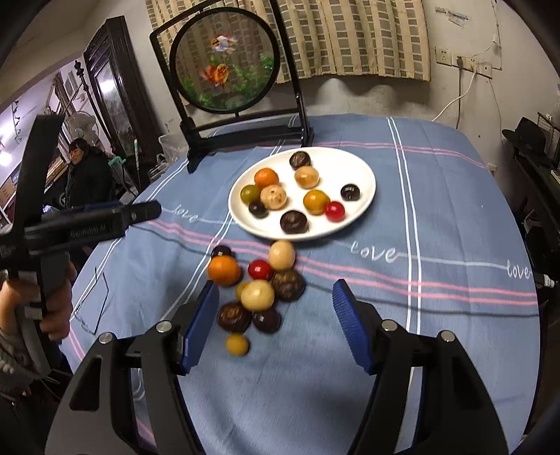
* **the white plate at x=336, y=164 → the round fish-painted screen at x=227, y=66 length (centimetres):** 35.7
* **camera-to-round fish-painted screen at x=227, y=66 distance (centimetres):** 40.1
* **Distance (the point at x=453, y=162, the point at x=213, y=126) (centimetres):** 61.1
